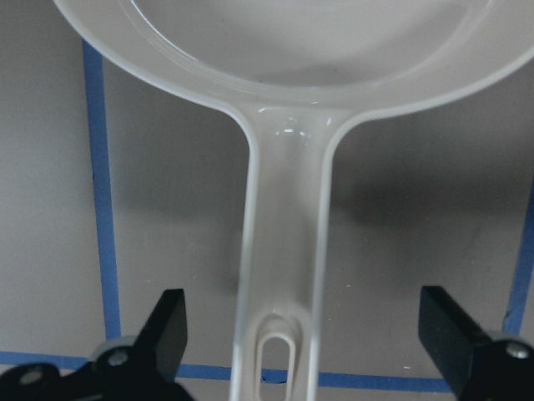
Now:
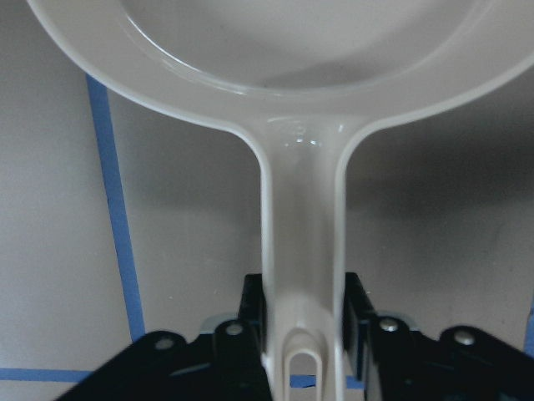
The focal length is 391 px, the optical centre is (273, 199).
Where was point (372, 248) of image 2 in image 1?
[354, 241]
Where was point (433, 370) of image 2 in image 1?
on the gripper
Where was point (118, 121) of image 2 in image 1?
[109, 99]
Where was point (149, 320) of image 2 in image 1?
[126, 305]
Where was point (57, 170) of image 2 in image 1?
[44, 146]
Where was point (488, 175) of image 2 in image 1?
[469, 174]
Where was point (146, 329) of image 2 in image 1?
[122, 315]
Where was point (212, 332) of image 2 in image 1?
on the gripper
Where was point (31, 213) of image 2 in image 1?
[13, 188]
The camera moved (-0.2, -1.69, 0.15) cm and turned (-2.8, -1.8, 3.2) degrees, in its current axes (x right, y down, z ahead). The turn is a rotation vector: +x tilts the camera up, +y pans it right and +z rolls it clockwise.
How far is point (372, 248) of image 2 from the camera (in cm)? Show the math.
Match in image 1: (354, 241)
Lens distortion: small
Without the rotation = (354, 241) rotated by (2.8, 1.8, -3.2) degrees = (368, 217)
Parallax in y = 217 - 248 = -31 px
Pixels from centre = 217 - 199 = 18 px
Depth = (focal length * move down - pixels from centre * move ahead) / parallax = (391 * (-1.69) - 18 * 0.15) / (-31) = (-660.79 - 2.7) / (-31) = -663.49 / (-31) = 21.4 cm
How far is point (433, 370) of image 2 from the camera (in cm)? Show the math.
Match in image 1: it moves with the camera, so can't triangulate
Depth ≈ 8.7 cm
